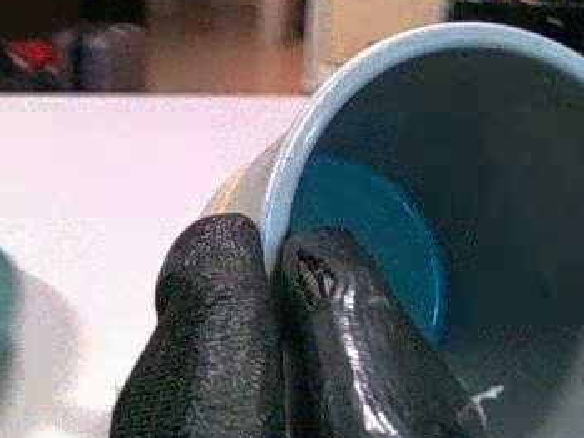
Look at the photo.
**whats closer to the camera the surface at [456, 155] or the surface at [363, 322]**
The surface at [363, 322].

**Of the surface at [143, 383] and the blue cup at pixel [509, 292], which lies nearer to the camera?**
The surface at [143, 383].

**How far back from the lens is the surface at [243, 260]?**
About 78 mm.

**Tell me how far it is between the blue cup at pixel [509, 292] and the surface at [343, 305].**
About 89 mm.

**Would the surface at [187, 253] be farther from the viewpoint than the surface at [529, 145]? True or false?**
False.

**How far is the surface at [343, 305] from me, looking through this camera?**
About 72 mm.

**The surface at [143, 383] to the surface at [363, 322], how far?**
About 23 mm.

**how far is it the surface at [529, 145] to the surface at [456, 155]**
About 17 mm.

